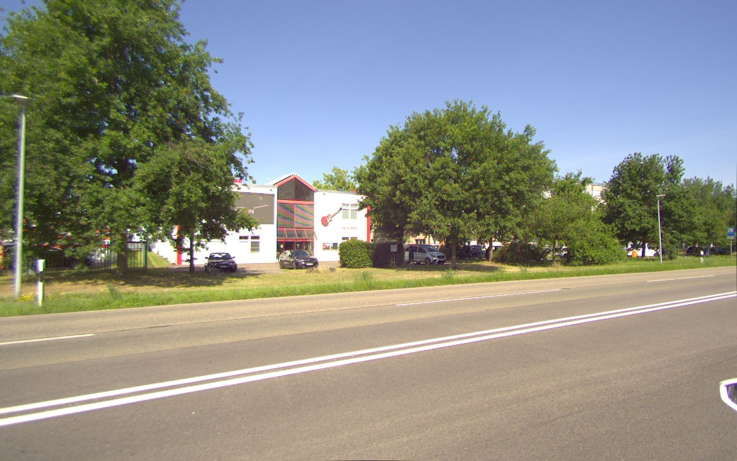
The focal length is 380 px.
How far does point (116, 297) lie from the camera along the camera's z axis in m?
9.13

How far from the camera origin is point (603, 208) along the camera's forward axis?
39678 millimetres

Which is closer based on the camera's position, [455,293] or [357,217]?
[455,293]

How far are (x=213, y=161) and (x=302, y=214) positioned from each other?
2630cm

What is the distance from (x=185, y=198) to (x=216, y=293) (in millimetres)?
5899

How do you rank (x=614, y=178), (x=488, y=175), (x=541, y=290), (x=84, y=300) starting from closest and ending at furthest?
1. (x=84, y=300)
2. (x=541, y=290)
3. (x=488, y=175)
4. (x=614, y=178)

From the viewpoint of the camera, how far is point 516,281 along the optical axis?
1371 centimetres

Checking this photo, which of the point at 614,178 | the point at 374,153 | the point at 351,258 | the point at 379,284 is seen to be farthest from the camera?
the point at 614,178

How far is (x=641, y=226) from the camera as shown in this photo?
3809 centimetres

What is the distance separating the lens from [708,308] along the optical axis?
7900 mm

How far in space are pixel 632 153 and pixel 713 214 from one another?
19.4 m

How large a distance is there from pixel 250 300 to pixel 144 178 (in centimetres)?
837

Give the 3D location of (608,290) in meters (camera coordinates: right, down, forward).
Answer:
(6.84, 1.57, 10.90)

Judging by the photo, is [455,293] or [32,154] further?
[32,154]

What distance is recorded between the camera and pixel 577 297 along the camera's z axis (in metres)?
9.33

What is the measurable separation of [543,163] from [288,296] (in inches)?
842

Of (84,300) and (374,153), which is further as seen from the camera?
(374,153)

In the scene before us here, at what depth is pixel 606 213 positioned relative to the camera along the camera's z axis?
41025 mm

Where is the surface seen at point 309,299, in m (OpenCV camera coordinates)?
(-1.56, 1.59, 9.51)

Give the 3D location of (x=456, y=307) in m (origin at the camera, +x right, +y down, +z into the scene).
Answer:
(1.80, 1.51, 7.98)

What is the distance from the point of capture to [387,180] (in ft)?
81.3

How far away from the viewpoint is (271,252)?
38625 millimetres

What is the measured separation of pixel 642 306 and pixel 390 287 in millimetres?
6533
